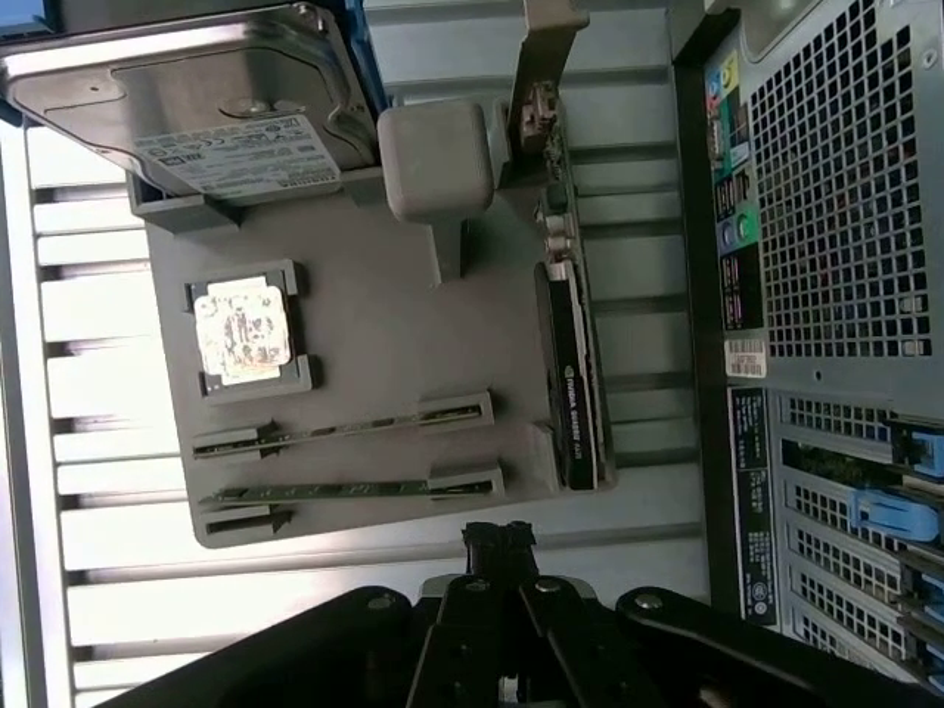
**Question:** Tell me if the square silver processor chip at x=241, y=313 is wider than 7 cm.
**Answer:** No

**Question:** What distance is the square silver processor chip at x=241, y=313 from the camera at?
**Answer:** Its depth is about 27.8 cm.

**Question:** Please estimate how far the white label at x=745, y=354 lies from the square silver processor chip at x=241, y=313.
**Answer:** The distance is about 23.7 cm.

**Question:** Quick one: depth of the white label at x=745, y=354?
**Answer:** It's about 26.4 cm away.

